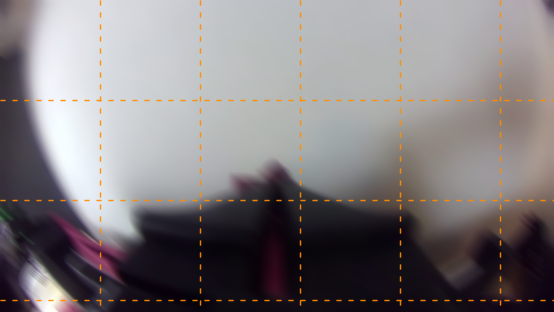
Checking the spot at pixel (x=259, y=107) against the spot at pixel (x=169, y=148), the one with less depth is the spot at pixel (x=259, y=107).
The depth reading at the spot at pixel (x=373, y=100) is 219 mm.
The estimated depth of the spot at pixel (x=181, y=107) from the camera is 261 mm.
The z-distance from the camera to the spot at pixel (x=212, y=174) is 297 mm.
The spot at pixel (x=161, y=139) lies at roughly 290 mm from the camera.
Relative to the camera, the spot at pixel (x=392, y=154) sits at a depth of 241 mm.
